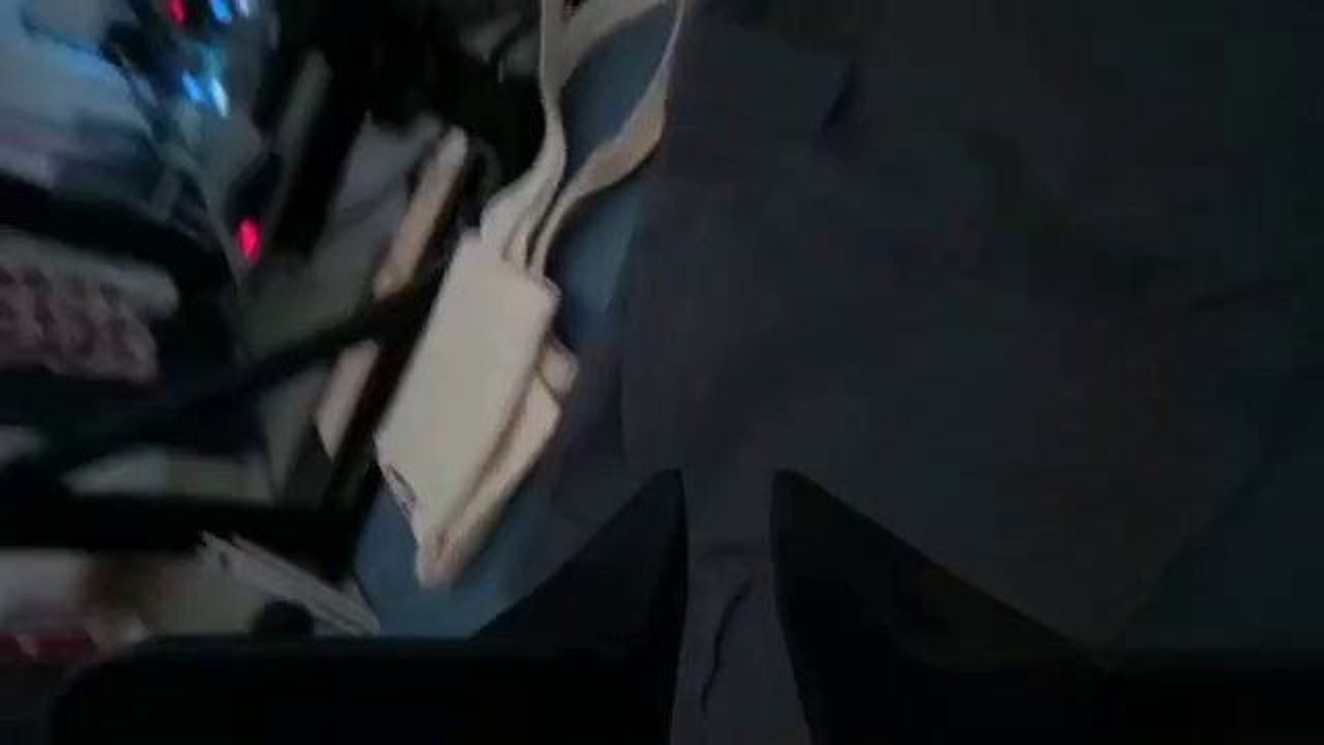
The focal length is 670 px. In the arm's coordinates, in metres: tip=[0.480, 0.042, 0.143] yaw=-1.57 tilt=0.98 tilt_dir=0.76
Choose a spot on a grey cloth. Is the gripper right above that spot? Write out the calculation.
Grey cloth: at (973, 299)
Spot straight below the gripper: (1036, 529)
Gap right in the image ≈ -0.009 m
Gap up in the image ≈ 0.079 m
Image right, in the arm's axes = (cos(yaw), sin(yaw)) = (cos(-1.57), sin(-1.57)) = (0.001, -1.000)
Image up, in the arm's axes = (-sin(yaw), cos(yaw)) = (1.000, 0.001)
Move = gap right × image right + gap up × image up = -0.009 × (0.001, -1.000) + 0.079 × (1.000, 0.001) = (0.079, 0.009) m
Goal = tip + move = (0.480, 0.042) + (0.079, 0.009) = (0.559, 0.051) m
Length of the move = √(0.079² + 0.009²) = 0.080 m
Lined up (within 0.02 m)? 0.080 ≥ 0.02, so no
